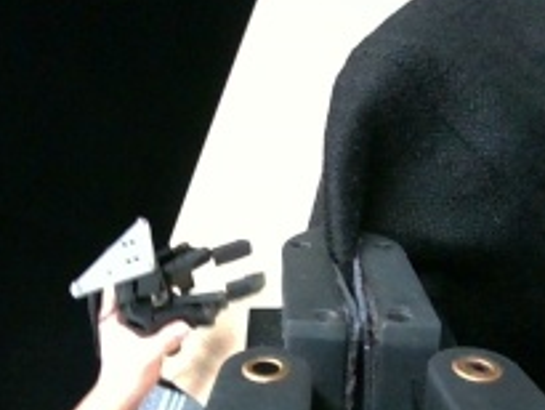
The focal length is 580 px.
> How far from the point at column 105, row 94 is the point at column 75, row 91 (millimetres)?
69 millimetres
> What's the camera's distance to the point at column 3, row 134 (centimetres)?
124.3 centimetres
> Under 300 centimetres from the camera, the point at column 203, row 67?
yes
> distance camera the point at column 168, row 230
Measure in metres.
1.544 metres
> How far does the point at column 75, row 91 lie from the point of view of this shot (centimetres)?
132.6 centimetres
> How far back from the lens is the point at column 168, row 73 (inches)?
57.9 inches
